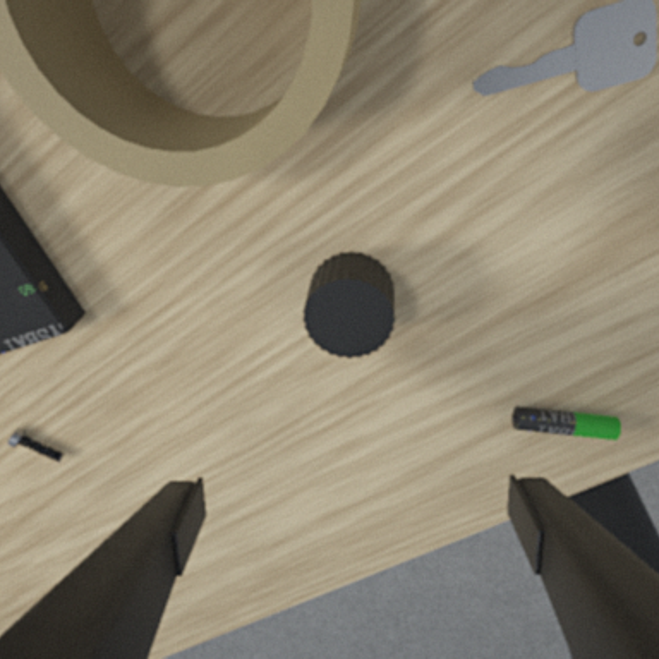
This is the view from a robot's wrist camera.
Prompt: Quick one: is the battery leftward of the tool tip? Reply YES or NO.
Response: NO

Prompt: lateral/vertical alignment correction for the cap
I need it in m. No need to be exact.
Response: 0.00 m left; 0.02 m up

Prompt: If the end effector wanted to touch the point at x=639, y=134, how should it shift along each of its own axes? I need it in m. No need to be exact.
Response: 0.09 m right; 0.08 m up; 0.09 m forward

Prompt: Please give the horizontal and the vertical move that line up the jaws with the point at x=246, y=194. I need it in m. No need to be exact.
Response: 0.04 m left; 0.06 m up

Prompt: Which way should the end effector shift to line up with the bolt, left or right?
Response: left

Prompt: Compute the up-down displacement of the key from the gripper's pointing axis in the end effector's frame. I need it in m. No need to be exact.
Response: 0.10 m up

